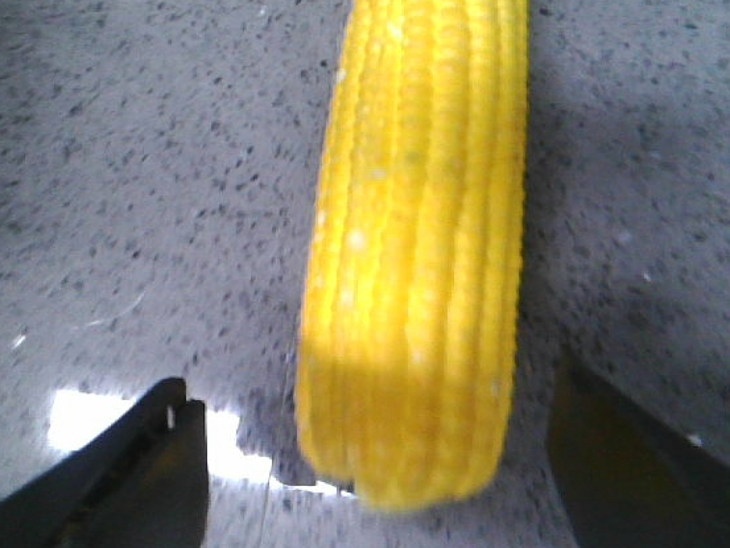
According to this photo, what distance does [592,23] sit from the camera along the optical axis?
0.190m

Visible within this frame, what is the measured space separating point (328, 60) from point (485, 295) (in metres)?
0.093

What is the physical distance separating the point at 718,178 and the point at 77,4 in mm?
198

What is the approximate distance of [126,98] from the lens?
196 millimetres

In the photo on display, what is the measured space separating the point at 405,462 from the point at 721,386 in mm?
96

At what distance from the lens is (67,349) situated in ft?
0.624

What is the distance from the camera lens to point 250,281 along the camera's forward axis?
0.189m

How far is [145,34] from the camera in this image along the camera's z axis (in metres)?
0.197

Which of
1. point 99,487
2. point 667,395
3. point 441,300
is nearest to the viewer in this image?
point 99,487

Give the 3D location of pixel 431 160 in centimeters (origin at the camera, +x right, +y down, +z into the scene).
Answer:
(1.5, -2.5, 14.3)

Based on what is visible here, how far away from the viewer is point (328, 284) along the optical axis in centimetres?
14.8

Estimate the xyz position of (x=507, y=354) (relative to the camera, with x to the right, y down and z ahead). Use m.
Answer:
(0.032, 0.018, 0.148)

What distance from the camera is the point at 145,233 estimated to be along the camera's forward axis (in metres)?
0.192

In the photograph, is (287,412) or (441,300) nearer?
(441,300)

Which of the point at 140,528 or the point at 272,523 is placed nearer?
the point at 140,528

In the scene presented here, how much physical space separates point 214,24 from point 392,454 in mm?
138

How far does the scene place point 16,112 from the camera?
0.197 metres

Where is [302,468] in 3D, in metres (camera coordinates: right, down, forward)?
(-0.017, 0.054, 0.184)

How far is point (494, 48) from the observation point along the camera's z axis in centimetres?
14.8

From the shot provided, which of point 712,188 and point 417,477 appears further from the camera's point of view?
point 712,188

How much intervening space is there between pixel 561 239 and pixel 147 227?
0.121 m

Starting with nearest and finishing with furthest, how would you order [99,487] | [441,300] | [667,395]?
[99,487]
[441,300]
[667,395]

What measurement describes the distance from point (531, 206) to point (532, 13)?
0.058m
